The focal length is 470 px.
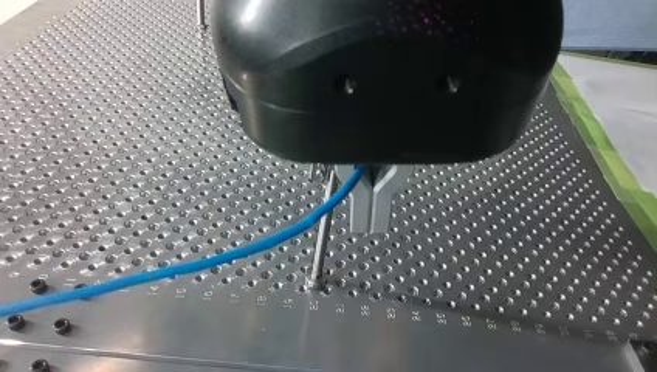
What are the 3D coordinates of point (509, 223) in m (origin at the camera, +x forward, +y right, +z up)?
(0.467, 0.173, -0.023)

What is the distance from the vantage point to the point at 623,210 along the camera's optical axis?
51.3 centimetres

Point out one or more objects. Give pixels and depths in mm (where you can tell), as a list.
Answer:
- blue cable [192, 268]
- thin post [323, 233]: 341 mm

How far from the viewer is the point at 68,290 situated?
338 millimetres

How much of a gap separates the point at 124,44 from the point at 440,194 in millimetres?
479

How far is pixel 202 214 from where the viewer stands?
1.372ft

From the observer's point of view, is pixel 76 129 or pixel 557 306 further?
pixel 76 129

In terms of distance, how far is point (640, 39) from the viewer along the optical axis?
90.7 centimetres

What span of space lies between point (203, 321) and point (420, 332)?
0.159 m

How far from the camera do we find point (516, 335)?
0.364m

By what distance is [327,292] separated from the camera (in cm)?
37.1

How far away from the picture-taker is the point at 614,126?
0.672 m

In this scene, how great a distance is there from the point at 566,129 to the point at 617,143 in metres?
0.070

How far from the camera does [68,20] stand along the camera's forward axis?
681mm

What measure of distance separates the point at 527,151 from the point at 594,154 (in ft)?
0.300

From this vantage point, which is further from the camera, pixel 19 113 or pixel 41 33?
pixel 41 33

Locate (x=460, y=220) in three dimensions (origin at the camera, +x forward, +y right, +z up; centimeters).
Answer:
(46.0, 12.4, -2.0)

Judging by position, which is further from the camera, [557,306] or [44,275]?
[557,306]
